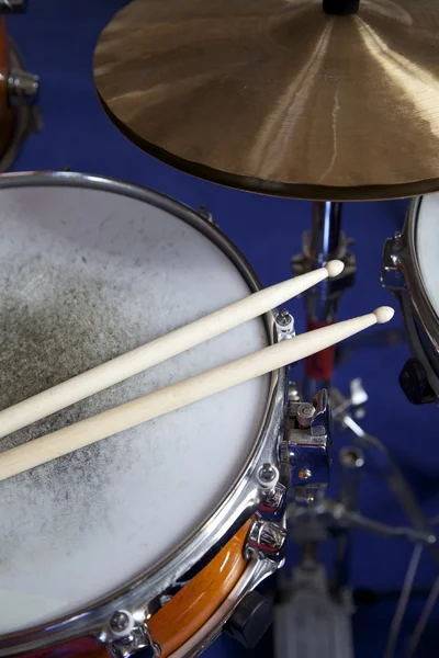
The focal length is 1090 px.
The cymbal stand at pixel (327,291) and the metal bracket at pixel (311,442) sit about 27.6 centimetres from each other.
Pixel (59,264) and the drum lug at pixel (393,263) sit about 27.4 centimetres from each other.
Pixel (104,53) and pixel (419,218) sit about 29.9 centimetres from each other.
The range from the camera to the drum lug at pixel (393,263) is 88.9 centimetres.
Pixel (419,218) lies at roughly 89.7 centimetres from the camera.
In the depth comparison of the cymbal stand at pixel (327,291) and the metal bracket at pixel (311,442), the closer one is the metal bracket.
